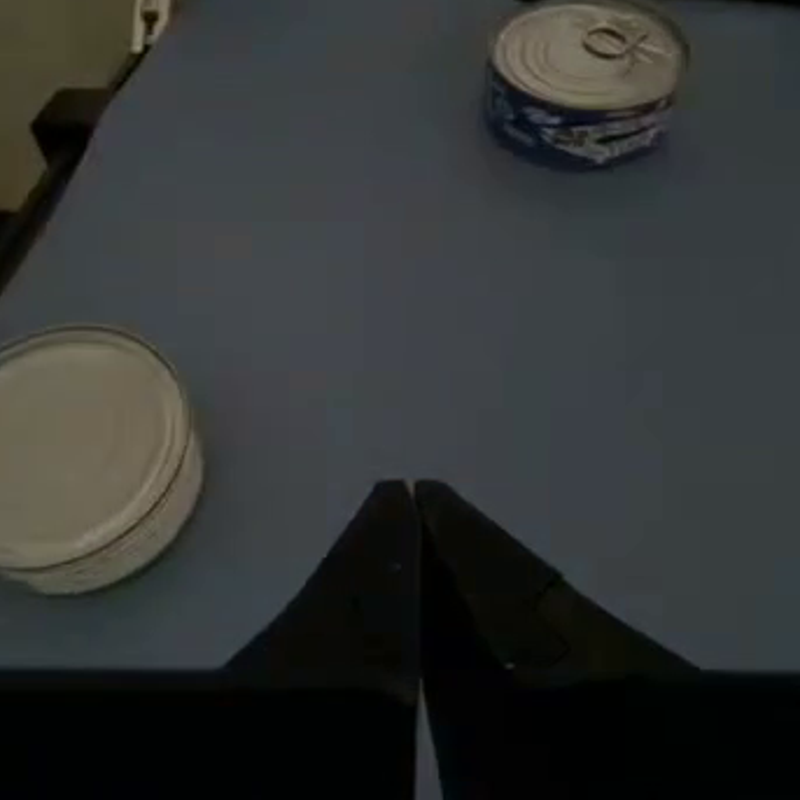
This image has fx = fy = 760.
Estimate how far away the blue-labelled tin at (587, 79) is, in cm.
30.9
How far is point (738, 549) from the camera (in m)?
0.236
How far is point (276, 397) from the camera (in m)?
0.277
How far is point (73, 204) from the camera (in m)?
0.337
